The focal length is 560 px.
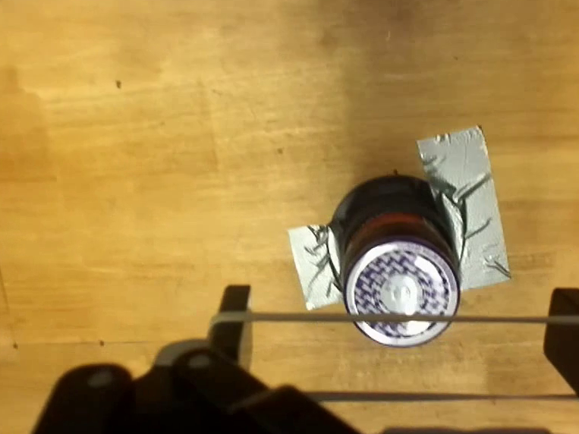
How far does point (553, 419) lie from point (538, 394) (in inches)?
1.10

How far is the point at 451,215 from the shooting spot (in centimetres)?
43.0

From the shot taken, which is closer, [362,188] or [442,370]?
[362,188]

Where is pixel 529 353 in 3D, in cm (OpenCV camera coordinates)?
(19.5, 11.2, 44.9)

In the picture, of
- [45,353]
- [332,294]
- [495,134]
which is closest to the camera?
[495,134]

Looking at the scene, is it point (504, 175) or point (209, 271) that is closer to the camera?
point (504, 175)

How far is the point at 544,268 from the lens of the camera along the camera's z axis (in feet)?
1.41

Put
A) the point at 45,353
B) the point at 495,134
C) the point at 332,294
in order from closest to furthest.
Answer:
the point at 495,134 → the point at 332,294 → the point at 45,353

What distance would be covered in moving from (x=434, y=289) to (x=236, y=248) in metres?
0.20

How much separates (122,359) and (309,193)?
9.07 inches

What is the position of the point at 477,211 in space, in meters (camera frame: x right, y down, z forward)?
(0.145, -0.004, 0.427)

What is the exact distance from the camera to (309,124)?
43.5cm

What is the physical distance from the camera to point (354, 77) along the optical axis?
42.2cm

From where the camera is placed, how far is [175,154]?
45.8 centimetres

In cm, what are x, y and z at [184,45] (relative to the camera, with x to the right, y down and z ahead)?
(-8.1, -13.3, 43.7)

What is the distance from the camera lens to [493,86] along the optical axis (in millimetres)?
407

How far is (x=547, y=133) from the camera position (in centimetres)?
40.8

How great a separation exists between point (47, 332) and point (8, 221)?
108 mm

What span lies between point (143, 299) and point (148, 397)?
1.297 ft

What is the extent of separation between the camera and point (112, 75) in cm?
45.2

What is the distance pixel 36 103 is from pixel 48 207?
0.290ft

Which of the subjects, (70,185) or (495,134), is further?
(70,185)

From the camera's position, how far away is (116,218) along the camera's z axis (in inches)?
18.83
